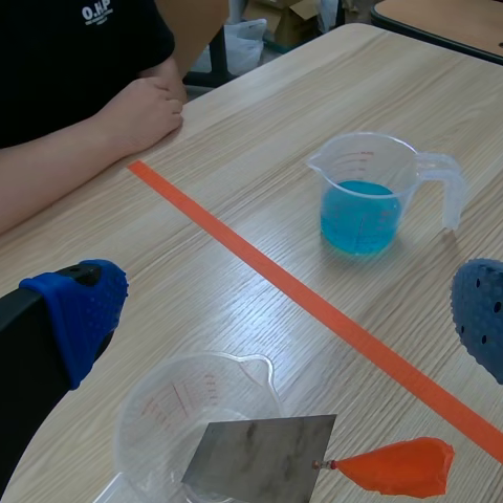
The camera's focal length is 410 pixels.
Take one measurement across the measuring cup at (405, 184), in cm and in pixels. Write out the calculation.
True size ≈ 12.0 cm
Endpoints: (322, 201), (461, 173)
Apparent size = √((461 - 322)² + (201 - 173)²) = 142 px
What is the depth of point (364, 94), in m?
0.594
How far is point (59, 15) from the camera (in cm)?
50.8
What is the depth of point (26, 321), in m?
0.078
